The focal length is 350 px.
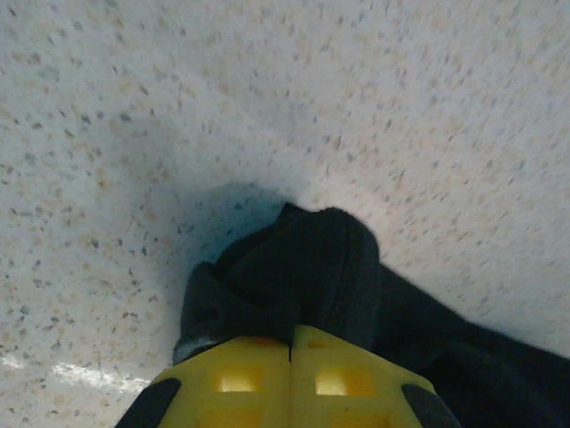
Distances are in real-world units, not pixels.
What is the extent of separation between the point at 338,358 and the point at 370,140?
116 millimetres

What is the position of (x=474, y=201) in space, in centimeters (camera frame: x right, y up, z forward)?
(10.6, 0.7, 19.6)

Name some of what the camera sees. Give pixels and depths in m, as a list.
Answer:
- black t-shirt (313,261): 0.117 m

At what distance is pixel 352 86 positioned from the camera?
0.509 ft

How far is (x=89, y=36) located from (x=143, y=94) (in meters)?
0.024

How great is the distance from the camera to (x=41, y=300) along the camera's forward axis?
12.4cm

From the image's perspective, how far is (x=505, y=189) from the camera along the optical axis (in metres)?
0.204

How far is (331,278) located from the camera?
0.114 metres

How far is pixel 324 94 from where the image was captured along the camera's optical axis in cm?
15.1

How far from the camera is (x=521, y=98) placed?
0.196 metres

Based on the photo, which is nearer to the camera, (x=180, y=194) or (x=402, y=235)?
(x=180, y=194)

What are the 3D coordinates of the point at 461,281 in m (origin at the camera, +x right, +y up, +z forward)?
(0.103, -0.039, 0.204)

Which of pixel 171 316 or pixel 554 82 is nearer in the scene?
pixel 171 316

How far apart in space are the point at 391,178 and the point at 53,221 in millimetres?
143

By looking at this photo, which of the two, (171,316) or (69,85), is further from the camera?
(171,316)

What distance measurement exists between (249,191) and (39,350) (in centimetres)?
9.7

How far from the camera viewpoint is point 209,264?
14.1 centimetres

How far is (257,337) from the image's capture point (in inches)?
3.17
